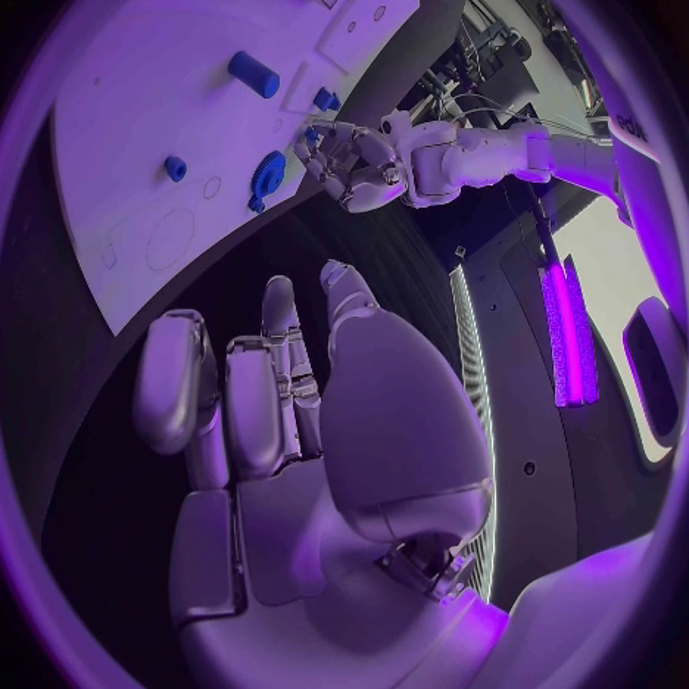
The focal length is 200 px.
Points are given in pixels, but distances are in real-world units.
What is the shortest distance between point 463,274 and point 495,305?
0.774 metres

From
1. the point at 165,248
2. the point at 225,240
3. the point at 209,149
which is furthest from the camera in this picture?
the point at 225,240

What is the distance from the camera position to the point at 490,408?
1490 mm

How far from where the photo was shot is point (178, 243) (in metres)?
0.162

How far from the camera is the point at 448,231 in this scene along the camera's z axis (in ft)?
7.786

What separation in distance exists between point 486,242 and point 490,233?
0.417 feet

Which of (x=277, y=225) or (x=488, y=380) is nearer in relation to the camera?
(x=277, y=225)

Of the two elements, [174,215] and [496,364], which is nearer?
[174,215]

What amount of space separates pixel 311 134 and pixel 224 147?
0.143 meters

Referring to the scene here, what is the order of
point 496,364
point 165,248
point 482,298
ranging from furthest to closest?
point 482,298 > point 496,364 > point 165,248

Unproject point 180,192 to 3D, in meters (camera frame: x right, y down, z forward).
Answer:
(-0.147, -0.110, 0.119)

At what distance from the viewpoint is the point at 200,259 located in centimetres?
24.5

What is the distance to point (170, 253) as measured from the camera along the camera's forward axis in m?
0.158

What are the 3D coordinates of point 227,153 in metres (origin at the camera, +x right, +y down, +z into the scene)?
(-0.117, -0.154, 0.141)

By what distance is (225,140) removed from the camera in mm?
127

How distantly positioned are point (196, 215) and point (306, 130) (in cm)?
18.5

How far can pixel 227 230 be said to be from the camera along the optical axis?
0.240 meters

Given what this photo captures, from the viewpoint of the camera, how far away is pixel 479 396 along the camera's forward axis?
1.635 m

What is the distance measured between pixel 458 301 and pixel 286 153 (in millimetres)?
2705

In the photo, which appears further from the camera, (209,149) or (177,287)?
(177,287)

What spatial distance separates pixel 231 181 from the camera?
0.585 ft

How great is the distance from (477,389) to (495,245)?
170.5 centimetres

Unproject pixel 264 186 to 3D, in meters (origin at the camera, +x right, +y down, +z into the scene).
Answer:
(-0.111, -0.178, 0.229)
